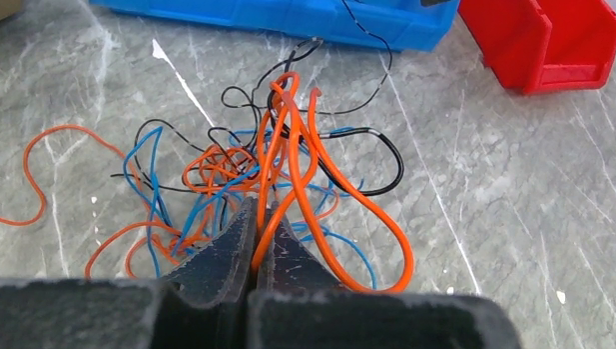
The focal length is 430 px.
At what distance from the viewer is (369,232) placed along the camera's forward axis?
0.334 metres

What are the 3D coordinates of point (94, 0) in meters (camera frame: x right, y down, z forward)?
(-0.162, -0.131, 0.310)

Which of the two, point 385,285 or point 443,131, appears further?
point 443,131

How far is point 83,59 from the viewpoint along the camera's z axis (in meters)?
0.317

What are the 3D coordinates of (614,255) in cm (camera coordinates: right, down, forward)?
(28.0, 7.4, 41.1)

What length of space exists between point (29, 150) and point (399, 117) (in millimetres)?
299

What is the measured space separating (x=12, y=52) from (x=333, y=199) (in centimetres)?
26.3

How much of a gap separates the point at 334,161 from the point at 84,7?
9.52 inches

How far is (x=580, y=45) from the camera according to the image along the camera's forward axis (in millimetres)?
489

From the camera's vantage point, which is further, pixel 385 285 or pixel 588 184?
pixel 588 184

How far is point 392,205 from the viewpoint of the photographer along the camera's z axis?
0.352 meters

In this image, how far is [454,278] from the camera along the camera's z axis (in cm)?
34.1

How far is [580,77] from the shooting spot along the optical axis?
1.535 ft

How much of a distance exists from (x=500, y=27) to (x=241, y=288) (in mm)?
470

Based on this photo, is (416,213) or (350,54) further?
(350,54)

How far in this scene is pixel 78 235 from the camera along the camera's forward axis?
261 millimetres

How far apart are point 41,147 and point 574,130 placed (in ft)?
1.668

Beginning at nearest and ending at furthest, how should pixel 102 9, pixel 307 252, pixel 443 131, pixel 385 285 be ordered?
pixel 307 252, pixel 385 285, pixel 102 9, pixel 443 131

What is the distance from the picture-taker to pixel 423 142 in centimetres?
39.5

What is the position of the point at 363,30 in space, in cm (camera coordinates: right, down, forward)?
(4.9, -12.8, 38.2)

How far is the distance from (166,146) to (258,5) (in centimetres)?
13.4

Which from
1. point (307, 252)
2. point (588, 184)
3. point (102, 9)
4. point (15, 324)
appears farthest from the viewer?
point (588, 184)

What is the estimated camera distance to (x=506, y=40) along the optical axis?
0.453m
